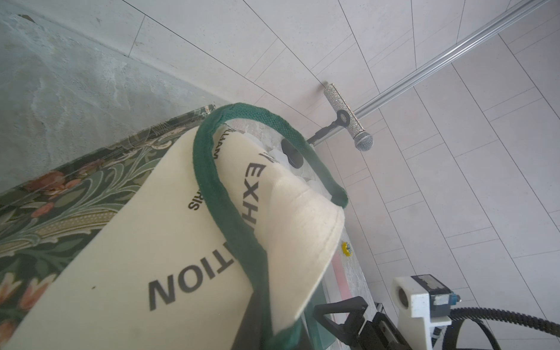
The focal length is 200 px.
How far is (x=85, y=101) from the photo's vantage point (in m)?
0.271

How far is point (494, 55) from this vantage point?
67.8 cm

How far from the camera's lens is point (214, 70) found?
0.473m

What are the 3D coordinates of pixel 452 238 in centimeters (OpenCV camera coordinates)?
(59.3, 20.7, 70.5)

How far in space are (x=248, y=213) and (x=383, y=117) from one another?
2.894ft

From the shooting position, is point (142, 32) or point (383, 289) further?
point (383, 289)

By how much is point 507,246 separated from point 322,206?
88.2cm

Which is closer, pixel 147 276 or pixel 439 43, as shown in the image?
pixel 147 276

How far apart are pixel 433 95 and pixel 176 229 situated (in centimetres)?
93.7

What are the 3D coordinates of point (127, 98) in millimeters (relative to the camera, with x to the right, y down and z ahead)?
(-249, -116, 321)

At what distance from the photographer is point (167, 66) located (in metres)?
0.420

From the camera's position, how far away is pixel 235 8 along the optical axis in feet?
1.252

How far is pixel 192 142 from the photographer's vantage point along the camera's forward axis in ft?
0.510

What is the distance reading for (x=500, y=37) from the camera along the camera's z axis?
673mm

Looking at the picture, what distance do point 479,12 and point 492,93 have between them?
0.744ft

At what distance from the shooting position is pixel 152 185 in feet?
0.432

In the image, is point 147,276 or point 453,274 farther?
point 453,274
